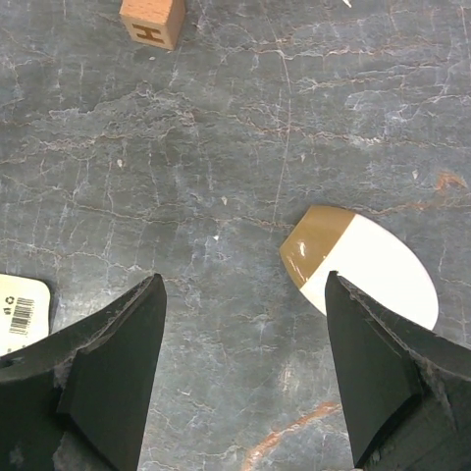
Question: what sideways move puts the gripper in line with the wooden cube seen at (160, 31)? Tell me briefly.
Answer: About 54 millimetres to the left, I think.

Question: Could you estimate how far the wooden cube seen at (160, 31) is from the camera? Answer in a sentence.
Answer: I'd say 263 millimetres.

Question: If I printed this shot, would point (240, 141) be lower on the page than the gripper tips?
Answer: No.

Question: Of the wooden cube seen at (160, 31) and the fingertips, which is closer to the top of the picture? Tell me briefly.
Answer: The wooden cube seen at (160, 31) is closer to the top edge than the fingertips.

